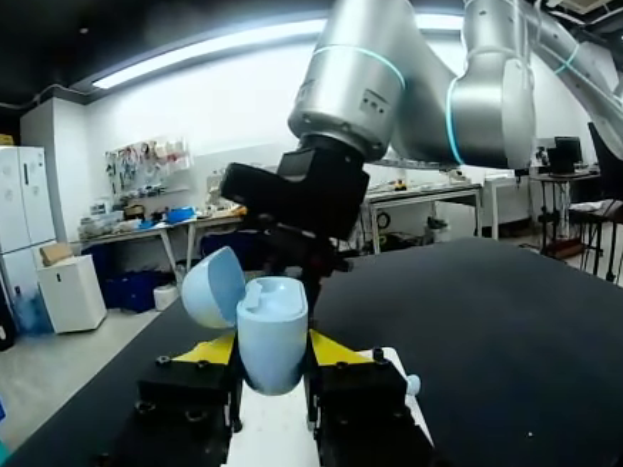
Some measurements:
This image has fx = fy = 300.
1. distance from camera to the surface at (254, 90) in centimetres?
289
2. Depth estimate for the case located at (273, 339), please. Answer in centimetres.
10
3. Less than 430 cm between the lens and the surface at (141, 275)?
yes
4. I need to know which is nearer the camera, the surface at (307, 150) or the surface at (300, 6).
surface at (307, 150)
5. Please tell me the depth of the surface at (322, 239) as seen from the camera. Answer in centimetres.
24
